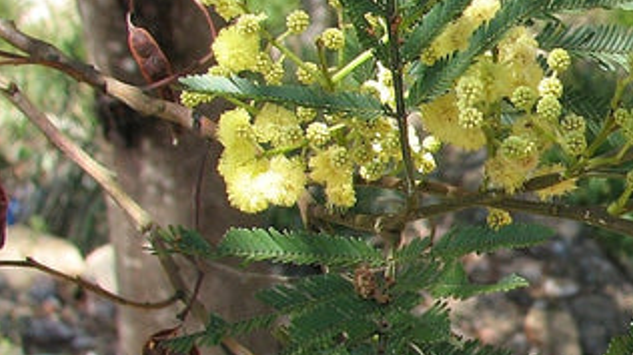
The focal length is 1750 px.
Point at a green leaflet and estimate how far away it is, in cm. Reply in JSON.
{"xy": [285, 95], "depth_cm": 32.3}
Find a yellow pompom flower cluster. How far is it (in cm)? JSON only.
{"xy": [297, 133], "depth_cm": 33.4}
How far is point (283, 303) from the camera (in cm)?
32.3
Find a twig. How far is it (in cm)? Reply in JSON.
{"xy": [41, 269], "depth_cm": 38.5}
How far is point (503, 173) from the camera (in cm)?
33.0
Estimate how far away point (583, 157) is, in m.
0.333
